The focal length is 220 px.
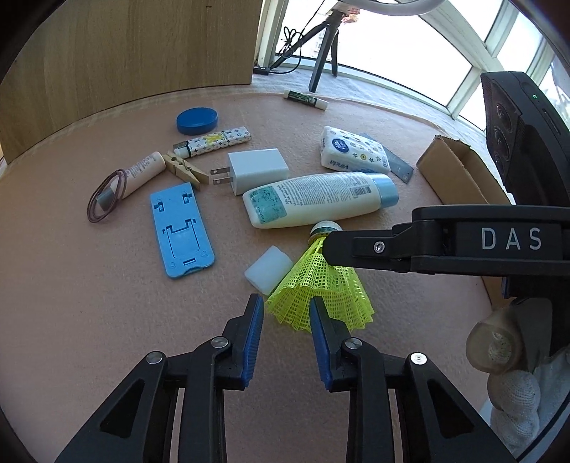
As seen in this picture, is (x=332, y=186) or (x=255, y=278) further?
(x=332, y=186)

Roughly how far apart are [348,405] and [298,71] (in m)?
0.585

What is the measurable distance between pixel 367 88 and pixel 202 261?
0.590 m

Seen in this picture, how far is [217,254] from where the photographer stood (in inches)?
6.01

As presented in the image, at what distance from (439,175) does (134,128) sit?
0.416 m

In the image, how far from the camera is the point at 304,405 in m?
0.114

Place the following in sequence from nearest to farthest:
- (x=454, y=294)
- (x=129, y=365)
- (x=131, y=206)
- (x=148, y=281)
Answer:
1. (x=129, y=365)
2. (x=148, y=281)
3. (x=131, y=206)
4. (x=454, y=294)

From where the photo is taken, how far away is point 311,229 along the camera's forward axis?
18.0 centimetres

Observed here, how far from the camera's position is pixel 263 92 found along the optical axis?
0.932 feet

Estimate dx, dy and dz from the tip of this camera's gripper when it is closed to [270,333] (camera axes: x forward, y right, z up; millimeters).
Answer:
(4, -10, -25)

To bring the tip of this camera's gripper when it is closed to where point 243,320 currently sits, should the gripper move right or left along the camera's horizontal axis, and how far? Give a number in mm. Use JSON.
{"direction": "left", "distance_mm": 19}

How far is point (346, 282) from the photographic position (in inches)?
4.99

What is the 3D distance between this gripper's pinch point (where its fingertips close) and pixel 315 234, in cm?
5.3

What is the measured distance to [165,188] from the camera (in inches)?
6.66

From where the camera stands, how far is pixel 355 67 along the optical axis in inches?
18.19

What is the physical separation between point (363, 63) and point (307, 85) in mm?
306

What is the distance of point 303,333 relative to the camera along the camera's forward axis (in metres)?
0.139

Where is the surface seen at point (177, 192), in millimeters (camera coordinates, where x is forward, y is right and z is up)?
(161, -89, 41)

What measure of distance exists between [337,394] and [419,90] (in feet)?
3.167

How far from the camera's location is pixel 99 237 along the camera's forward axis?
13.3 centimetres

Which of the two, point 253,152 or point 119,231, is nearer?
point 119,231

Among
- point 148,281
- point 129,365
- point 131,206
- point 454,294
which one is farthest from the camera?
point 454,294

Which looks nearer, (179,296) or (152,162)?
(179,296)

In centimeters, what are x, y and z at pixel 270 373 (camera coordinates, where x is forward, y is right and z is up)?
(12.2, -1.0, -8.3)

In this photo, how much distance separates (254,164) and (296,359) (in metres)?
0.152

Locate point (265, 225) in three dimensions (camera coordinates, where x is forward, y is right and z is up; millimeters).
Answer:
(155, -15, 13)

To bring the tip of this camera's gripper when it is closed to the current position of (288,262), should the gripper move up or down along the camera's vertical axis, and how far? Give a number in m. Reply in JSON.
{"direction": "up", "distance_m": 0.021}
